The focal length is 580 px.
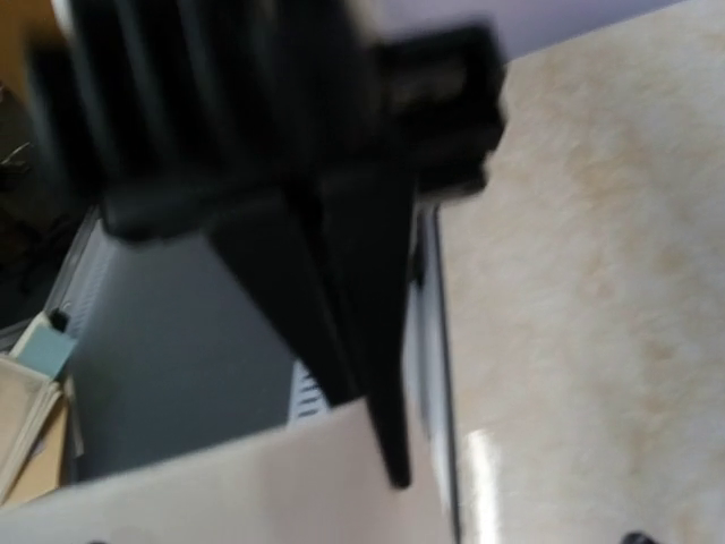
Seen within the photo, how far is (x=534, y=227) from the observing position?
45.0cm

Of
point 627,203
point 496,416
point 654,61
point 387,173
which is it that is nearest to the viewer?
point 387,173

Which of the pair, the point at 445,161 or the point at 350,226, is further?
the point at 445,161

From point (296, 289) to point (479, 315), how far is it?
32.1cm

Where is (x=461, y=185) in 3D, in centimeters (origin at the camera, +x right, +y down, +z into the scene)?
(3.0, -2.5, 16.4)

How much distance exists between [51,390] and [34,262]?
281.8 centimetres

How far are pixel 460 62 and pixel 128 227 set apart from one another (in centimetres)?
8.4

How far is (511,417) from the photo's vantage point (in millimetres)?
363

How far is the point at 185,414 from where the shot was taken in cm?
51.0

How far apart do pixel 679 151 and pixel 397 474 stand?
41.0cm

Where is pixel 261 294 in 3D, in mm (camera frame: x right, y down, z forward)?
(-20, 5, 122)

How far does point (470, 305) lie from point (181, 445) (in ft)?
0.911

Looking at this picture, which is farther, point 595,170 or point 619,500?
point 595,170

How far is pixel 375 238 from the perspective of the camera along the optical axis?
0.121 metres

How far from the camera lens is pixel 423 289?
0.466 metres

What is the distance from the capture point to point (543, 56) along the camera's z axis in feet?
1.923

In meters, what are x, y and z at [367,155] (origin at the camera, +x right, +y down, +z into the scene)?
(0.002, -0.024, 0.119)

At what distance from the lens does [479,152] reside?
15.9cm

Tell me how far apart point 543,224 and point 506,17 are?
294 millimetres

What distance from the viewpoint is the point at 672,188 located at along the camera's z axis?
407 millimetres

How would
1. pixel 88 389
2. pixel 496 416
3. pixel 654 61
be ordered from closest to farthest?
pixel 496 416 → pixel 654 61 → pixel 88 389

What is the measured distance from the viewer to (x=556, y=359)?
0.372 meters

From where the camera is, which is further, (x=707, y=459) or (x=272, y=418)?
(x=272, y=418)
